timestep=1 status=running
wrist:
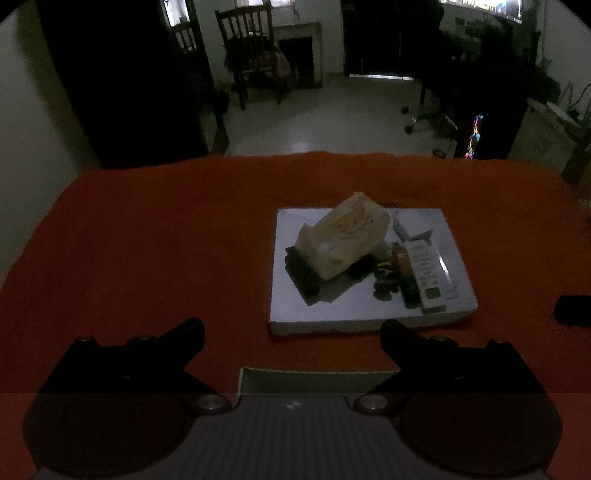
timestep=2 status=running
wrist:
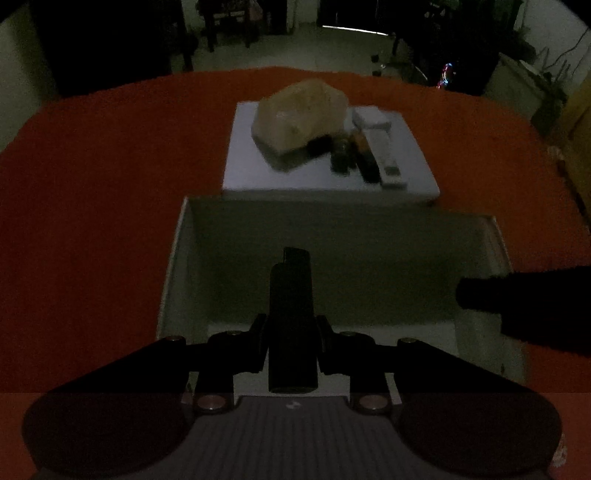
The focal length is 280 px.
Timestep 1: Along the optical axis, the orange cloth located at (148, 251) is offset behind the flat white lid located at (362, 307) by 0.151m.
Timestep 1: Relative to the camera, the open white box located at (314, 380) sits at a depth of 0.281m.
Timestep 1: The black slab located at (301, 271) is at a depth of 0.463m.
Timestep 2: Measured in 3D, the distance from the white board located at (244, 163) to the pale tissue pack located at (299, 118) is 0.111m.
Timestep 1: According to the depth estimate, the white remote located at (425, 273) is 0.424m from the camera.
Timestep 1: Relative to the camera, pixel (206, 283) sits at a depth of 0.510m.
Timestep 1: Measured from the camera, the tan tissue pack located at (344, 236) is 0.420m away.
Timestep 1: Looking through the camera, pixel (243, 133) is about 1.857m away.
